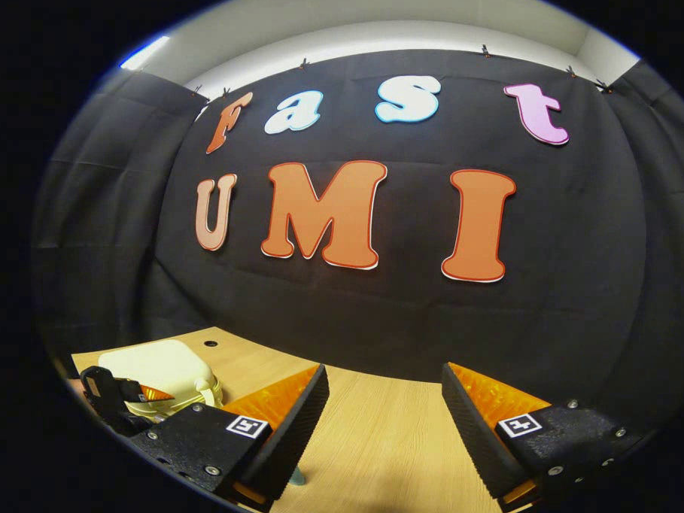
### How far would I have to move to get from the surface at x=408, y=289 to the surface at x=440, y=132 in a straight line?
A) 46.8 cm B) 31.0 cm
A) 46.8 cm

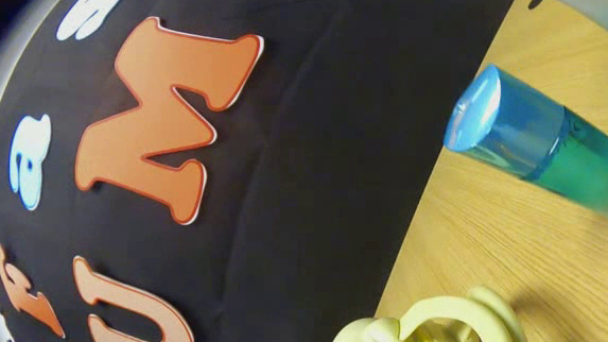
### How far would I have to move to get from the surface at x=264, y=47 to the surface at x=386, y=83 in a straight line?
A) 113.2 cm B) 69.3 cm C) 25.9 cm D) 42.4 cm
C) 25.9 cm

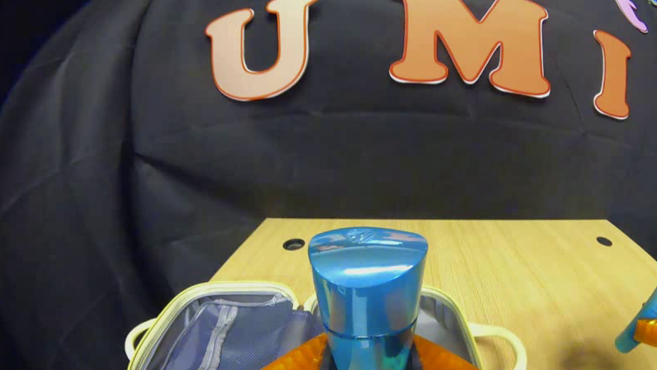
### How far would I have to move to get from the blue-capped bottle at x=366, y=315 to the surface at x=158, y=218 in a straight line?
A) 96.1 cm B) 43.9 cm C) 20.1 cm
A) 96.1 cm

